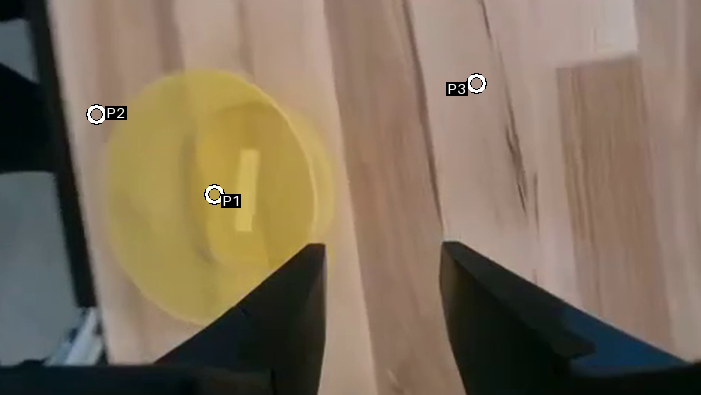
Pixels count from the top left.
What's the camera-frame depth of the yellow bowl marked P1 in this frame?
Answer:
27cm or so.
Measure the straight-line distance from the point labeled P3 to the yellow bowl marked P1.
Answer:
Best guess: 15cm.
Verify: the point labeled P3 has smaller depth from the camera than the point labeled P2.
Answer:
Yes
